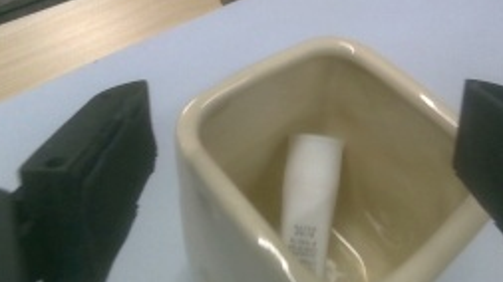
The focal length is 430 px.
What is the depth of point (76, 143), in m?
0.070
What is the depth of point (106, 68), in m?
0.288
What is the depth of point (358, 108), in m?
0.169
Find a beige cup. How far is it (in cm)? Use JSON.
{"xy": [323, 90], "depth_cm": 17.4}
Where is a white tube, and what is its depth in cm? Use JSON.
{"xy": [313, 163], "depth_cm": 17.8}
